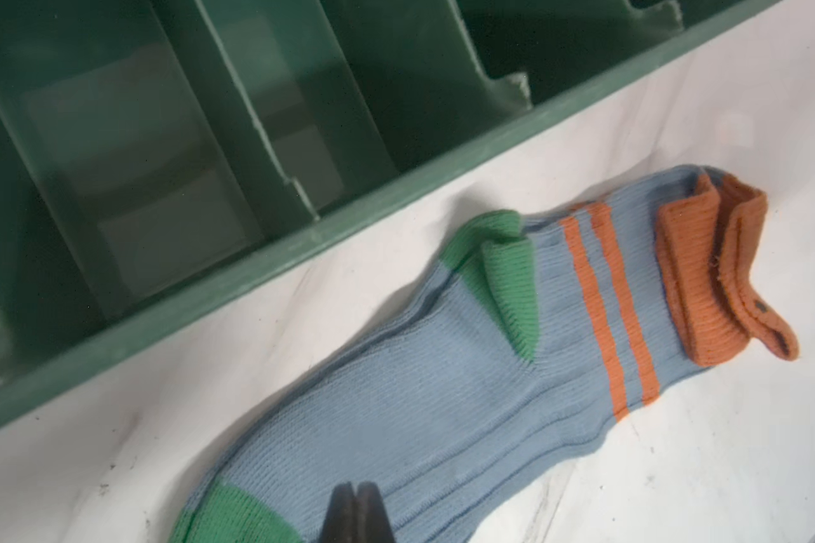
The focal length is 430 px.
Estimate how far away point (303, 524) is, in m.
0.15
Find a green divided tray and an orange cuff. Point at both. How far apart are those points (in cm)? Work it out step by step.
Green divided tray: pixel (85, 104), depth ≈ 14.2 cm
Orange cuff: pixel (707, 228), depth ≈ 19.0 cm
Offset across the image ≈ 24.9 cm
Depth offset = 19.0 - 14.2 = 4.8 cm
Total distance = sqrt(offset across the image^2 + depth offset^2) = sqrt(24.9^2 + 4.8^2) = 25.4 cm
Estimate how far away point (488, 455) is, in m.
0.17
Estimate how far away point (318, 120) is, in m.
0.17
